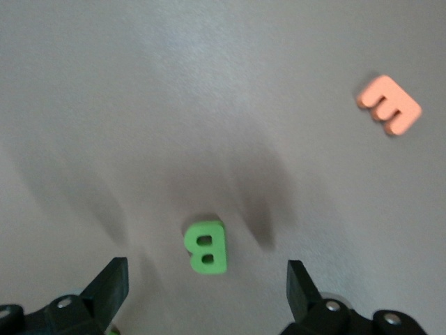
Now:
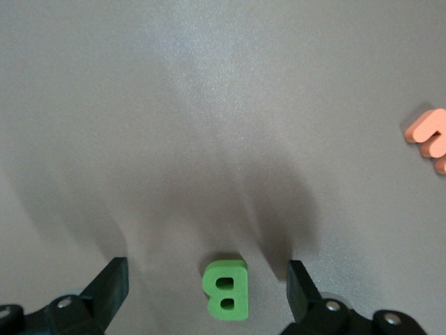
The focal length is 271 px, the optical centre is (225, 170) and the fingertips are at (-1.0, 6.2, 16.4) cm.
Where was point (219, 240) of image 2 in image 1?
[199, 204]
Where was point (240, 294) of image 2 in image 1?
[218, 250]
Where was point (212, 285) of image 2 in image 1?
[193, 242]
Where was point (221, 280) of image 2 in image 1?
[201, 238]
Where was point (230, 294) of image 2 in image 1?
[210, 250]
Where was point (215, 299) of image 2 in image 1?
[196, 255]
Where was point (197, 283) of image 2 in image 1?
[180, 242]
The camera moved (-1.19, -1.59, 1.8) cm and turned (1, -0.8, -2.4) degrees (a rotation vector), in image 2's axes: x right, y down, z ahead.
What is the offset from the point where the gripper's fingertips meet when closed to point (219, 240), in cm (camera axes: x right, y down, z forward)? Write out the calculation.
Match in image 1: (199, 204)
Lens distortion: small
With the camera's turn undone = (199, 204) rotated by (-1, 0.8, 2.4) degrees = (201, 208)
Parallax in y = 208 − 240 = -32 px
Pixels from centre = 208 − 170 = 38 px
Depth = (focal length × move down − pixels from centre × move ahead) / parallax = (271 × (-1.59) − 38 × 1.8) / (-32) = (-430.89 − 68.4) / (-32) = -499.29 / (-32) = 15.6 cm
Right of the camera = (x − centre x) × depth / focal length = (219 − 225) × 15.6 / 271 = -0.3 cm
Down from the camera = (y − centre y) × depth / focal length = (240 − 170) × 15.6 / 271 = 4.0 cm
From the fingertips = (right, down, depth) − fingertips = (-0.3, 4.0, 15.6) − (-1.0, 6.2, 16.4) = (0.7, -2.2, -0.8) cm
If I closed now, would that point be between the fingertips? no
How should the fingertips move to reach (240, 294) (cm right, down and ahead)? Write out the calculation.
Match in image 1: (218, 250)
Lens distortion: small
With the camera's turn undone = (218, 250) rotated by (-1, 0.8, 2.4) degrees = (218, 255)
Parallax in y = 255 − 294 = -39 px
Pixels from centre = 255 − 170 = 85 px
Depth = (focal length × move down − pixels from centre × move ahead) / parallax = (271 × (-1.59) − 85 × 1.8) / (-39) = (-430.89 − 153) / (-39) = -583.89 / (-39) = 15.0 cm
Right of the camera = (x − centre x) × depth / focal length = (240 − 225) × 15.0 / 271 = 0.8 cm
Down from the camera = (y − centre y) × depth / focal length = (294 − 170) × 15.0 / 271 = 6.9 cm
From the fingertips = (right, down, depth) − fingertips = (0.8, 6.9, 15.0) − (-1.0, 6.2, 16.4) = (1.8, 0.7, -1.4) cm
If I closed now, would that point be between the fingertips? yes
